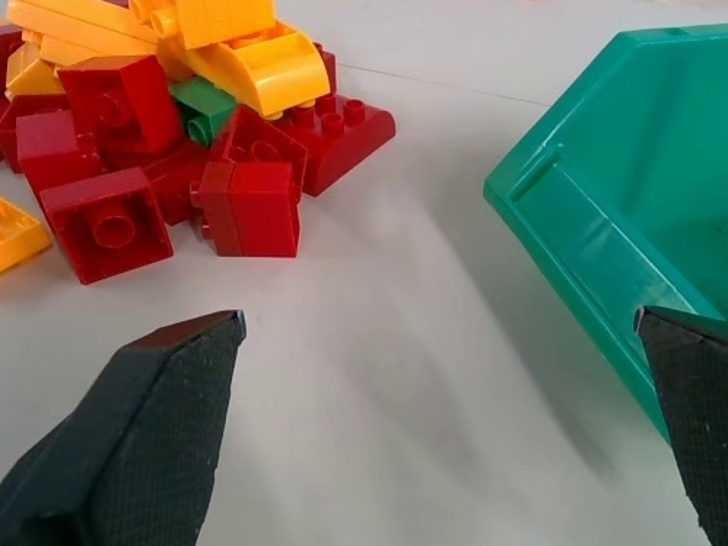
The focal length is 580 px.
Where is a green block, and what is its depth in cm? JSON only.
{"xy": [206, 107], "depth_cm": 21.9}
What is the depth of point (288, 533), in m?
0.139
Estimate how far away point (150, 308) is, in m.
0.188
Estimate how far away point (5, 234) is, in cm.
19.5
